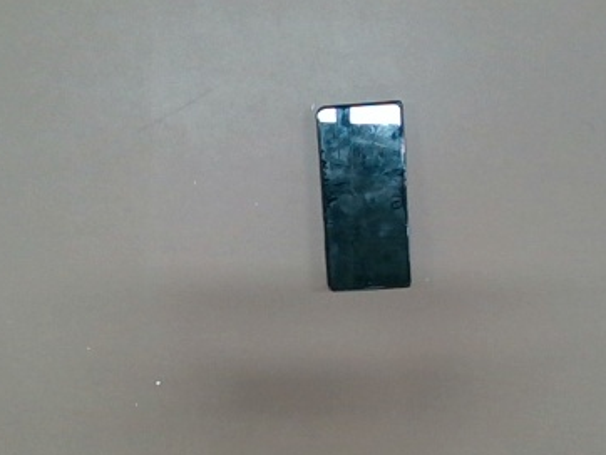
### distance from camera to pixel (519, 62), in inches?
21.6 inches

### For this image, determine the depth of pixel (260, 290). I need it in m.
0.567 metres

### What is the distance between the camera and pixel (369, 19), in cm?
54.5 centimetres

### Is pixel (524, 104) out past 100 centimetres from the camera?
No

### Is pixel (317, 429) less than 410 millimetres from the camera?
No

